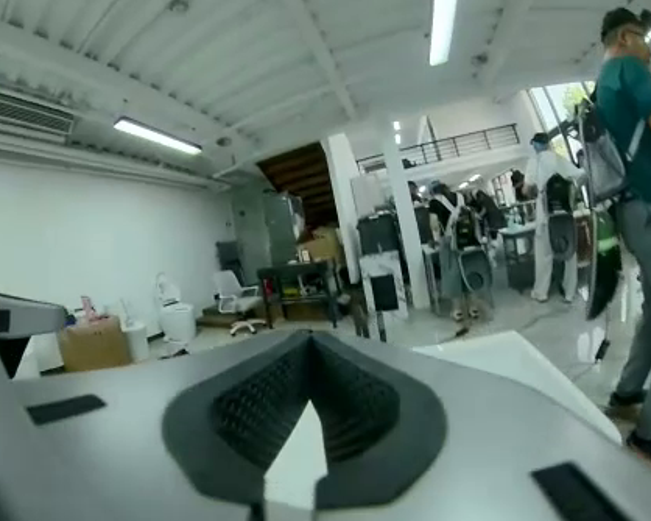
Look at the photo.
<question>Report the depth value at the spot at (461, 308). Give it in m. Leave out the unit.</question>
<answer>2.41</answer>
<question>closer to camera: the spot at (357, 270) or the spot at (528, 290)?</question>
<answer>spot at (528, 290)</answer>
<question>The spot at (357, 270) to the spot at (295, 63), how far? Give it in m. Leave out the unit.</question>
<answer>2.83</answer>
<question>What is the depth value of the spot at (295, 63)? Give it in m. Leave out the unit.</question>
<answer>1.78</answer>
<question>what depth is the spot at (446, 77) at
Give it in m. Leave out the unit.</question>
<answer>2.33</answer>
<question>What is the distance between the spot at (528, 290) and the spot at (425, 81), measured point to point? Give it in m. Leave out the unit.</question>
<answer>2.98</answer>
<question>The spot at (235, 100) — depth? Give it in m. Leave out the unit.</question>
<answer>2.17</answer>
<question>Please report the distance between the lens and the spot at (425, 81). Give it in m. Leave out the unit.</question>
<answer>2.42</answer>
